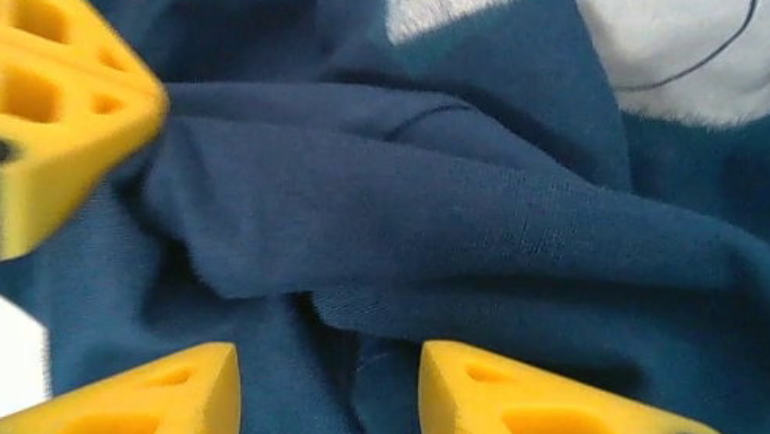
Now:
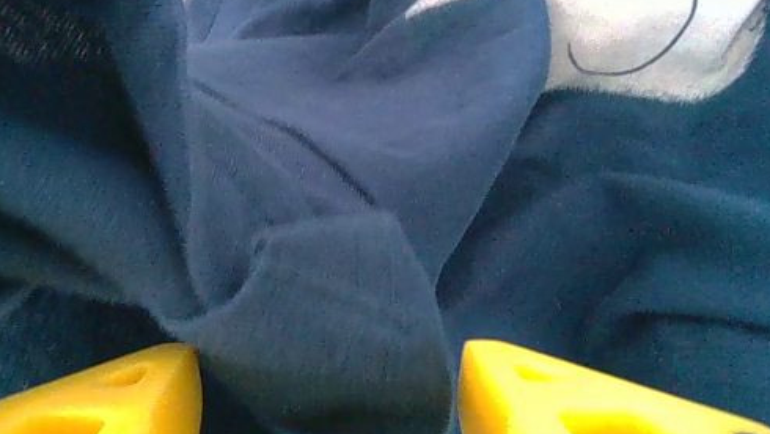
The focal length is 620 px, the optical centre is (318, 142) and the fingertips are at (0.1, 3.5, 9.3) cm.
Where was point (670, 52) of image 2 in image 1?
[704, 67]
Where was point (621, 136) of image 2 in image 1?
[634, 168]
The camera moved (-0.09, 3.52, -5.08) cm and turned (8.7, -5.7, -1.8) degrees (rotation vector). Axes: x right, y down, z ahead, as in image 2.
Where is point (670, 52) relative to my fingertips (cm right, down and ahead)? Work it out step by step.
Match in image 1: (704, 67)
Lens distortion: small
Without the rotation = (704, 67) rotated by (-8.7, 5.7, 1.8) degrees = (794, 174)
Disparity in x = 794 - 670 = 124 px
Pixels from centre = 794 - 318 = 476 px
Depth = (focal length * move right - pixels from centre * move ahead) / disparity = (620 * (-0.09) - 476 * (-5.08)) / 124 = (-55.8 - (-2418.08)) / 124 = 2362.28 / 124 = 19.1 cm
Right of the camera = (x - centre x) * depth / focal length = (670 - 318) * 19.1 / 620 = 10.8 cm
Down from the camera = (y - centre y) * depth / focal length = (52 - 142) * 19.1 / 620 = -2.8 cm
Offset = (right, down, depth) - fingertips = (10.8, -2.8, 19.1) - (0.1, 3.5, 9.3) = (10.7, -6.3, 9.8) cm
Would closing now pinch that exact spot? no
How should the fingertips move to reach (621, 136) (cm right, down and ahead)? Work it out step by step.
Match in image 1: (634, 168)
Lens distortion: small
Without the rotation = (634, 168) rotated by (-8.7, 5.7, 1.8) degrees = (721, 280)
Disparity in y = 280 - 136 = 144 px
Pixels from centre = 280 - 142 = 138 px
Depth = (focal length * move down - pixels from centre * move ahead) / disparity = (620 * 3.52 - 138 * (-5.08)) / 144 = (2182.4 - (-701.04)) / 144 = 2883.44 / 144 = 20.0 cm
Right of the camera = (x - centre x) * depth / focal length = (621 - 318) * 20.0 / 620 = 9.8 cm
Down from the camera = (y - centre y) * depth / focal length = (136 - 142) * 20.0 / 620 = -0.2 cm
Offset = (right, down, depth) - fingertips = (9.8, -0.2, 20.0) - (0.1, 3.5, 9.3) = (9.7, -3.7, 10.7) cm
Would closing now pinch that exact spot? no
